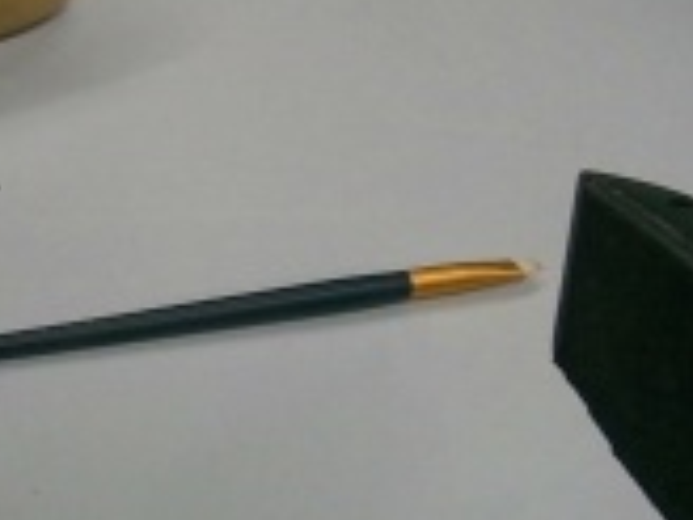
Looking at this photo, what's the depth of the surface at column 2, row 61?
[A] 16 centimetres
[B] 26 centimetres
B
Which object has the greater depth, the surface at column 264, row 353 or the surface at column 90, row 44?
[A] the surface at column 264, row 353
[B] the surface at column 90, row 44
B
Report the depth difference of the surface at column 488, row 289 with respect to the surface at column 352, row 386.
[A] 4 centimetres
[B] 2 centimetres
A
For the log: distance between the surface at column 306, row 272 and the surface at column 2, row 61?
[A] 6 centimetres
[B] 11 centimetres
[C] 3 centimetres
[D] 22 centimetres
B
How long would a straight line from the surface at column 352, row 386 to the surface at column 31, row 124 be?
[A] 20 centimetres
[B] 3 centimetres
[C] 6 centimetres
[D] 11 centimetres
D
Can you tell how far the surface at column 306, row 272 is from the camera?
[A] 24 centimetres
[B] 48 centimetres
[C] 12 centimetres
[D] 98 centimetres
A
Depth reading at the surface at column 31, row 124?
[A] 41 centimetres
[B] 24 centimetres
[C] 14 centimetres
B
